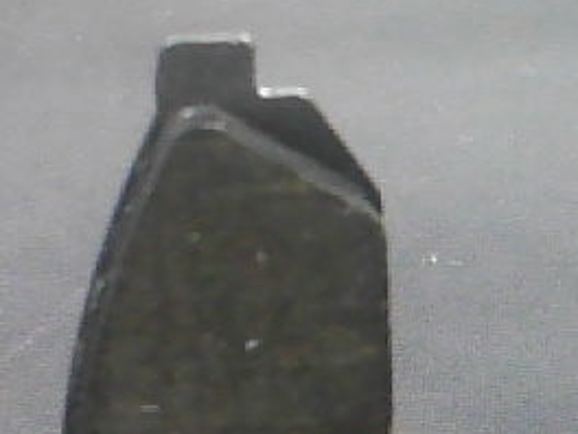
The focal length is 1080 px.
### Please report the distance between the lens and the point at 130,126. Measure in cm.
roughly 61.9 cm

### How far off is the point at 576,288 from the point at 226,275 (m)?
roughly 0.407 m

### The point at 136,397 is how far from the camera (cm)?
roughly 12.2 cm

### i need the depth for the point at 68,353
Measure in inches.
roughly 18.0 in

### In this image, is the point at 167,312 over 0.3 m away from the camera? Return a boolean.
false

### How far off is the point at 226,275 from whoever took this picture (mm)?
roughly 123 mm

